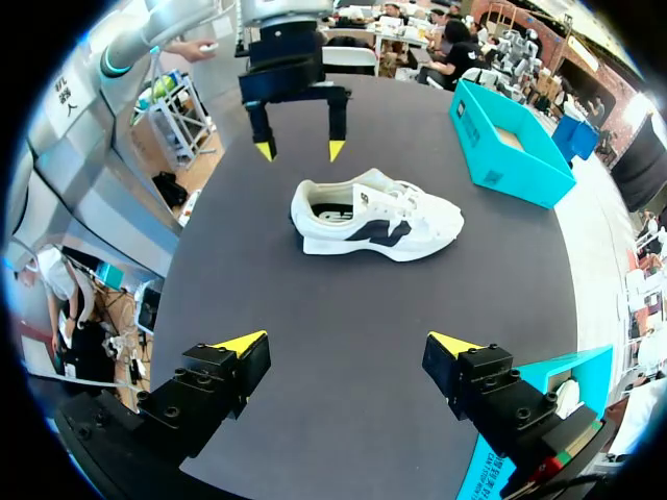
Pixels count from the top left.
Input: Camera-to-teal box at (511, 151) range?
Output: 321 millimeters
Input: How much extra distance from the camera does the surface at (397, 89) have compared with the surface at (488, 206)?
Output: 213 millimeters
Input: How far is the sneaker at (375, 214) from where the picture was taken?
Output: 293 millimeters
Input: Please report the distance between the lens and the surface at (226, 141).
Output: 832 millimeters
